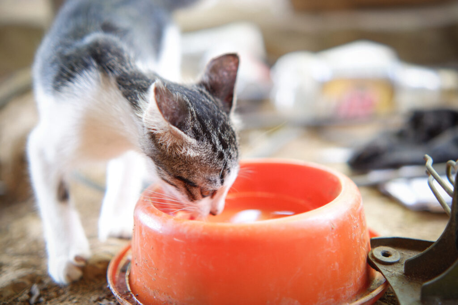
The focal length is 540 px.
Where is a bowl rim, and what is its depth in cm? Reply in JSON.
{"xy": [294, 218], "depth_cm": 30.9}
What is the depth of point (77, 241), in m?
0.41
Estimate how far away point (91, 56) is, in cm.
41.6
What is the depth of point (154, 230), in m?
0.32
